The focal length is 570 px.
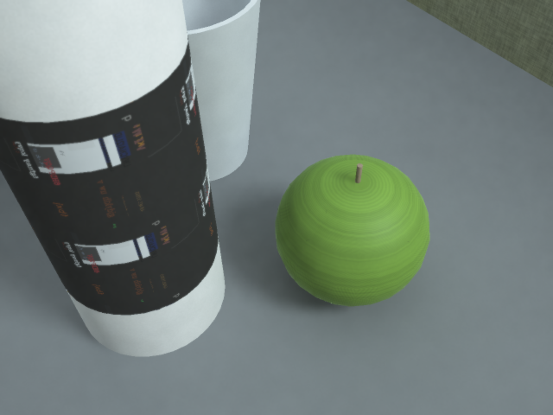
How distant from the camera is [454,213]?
1.096 ft

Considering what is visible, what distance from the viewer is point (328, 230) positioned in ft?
0.814

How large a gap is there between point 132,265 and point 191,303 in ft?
0.157

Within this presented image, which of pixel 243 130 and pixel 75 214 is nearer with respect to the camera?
pixel 75 214

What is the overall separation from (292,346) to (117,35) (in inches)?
7.05

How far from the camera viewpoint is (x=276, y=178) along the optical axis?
0.355 m

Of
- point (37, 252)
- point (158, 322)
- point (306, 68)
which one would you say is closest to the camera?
point (158, 322)

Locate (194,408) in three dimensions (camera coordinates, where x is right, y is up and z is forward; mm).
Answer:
(-38, -92, 260)

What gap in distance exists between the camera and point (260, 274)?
308 mm

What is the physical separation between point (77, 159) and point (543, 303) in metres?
0.241

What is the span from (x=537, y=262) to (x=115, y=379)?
0.230 metres

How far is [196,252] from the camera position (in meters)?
0.242

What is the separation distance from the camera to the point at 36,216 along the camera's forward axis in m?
0.204

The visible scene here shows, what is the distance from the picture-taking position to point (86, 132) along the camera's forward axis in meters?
0.169

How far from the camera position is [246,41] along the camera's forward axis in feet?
0.944

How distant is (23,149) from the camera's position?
0.569ft

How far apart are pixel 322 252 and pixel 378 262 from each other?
0.025 m

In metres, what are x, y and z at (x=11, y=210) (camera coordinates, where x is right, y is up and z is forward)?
(-0.159, -0.002, 0.340)

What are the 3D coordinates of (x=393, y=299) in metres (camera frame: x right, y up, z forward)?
(0.061, -0.048, 0.296)

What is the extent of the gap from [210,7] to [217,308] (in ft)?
0.575

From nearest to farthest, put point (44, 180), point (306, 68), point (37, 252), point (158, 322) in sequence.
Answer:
1. point (44, 180)
2. point (158, 322)
3. point (37, 252)
4. point (306, 68)

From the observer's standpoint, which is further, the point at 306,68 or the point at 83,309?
the point at 306,68
